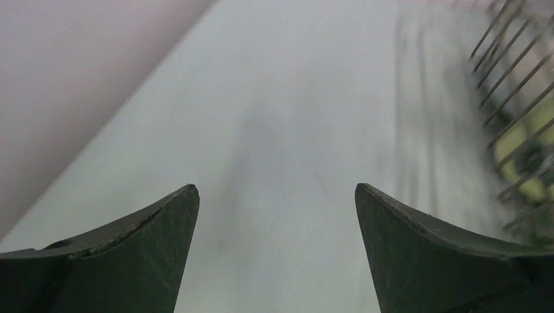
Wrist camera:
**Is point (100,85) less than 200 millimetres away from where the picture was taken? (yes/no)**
No.

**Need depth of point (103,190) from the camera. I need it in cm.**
25.8 centimetres.

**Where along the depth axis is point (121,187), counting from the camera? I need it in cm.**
26.0 centimetres.

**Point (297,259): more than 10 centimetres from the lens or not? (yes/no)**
Yes.

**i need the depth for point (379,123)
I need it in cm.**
30.5 centimetres.

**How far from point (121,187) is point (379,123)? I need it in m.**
0.269 metres.

